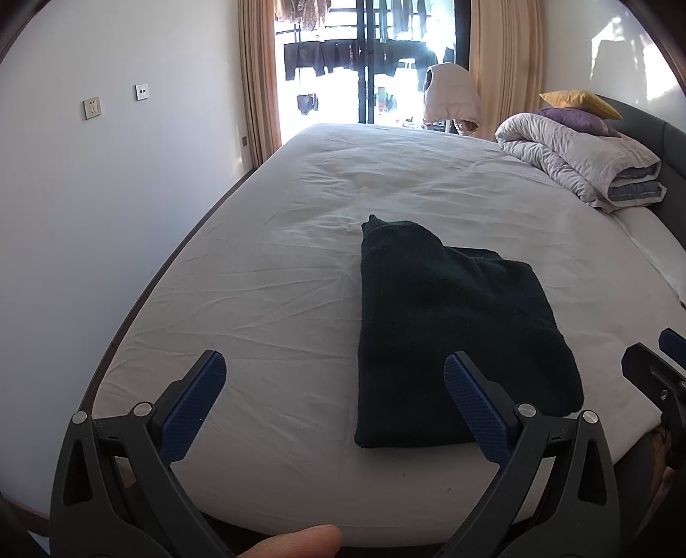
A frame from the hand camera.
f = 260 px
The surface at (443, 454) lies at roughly 158 mm from the camera.
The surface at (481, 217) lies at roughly 442 mm from the camera.
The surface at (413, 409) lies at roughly 183 mm from the camera.
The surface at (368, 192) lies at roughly 500 mm from the camera.
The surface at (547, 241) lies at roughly 390 mm from the camera.
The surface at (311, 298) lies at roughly 283 mm from the camera.
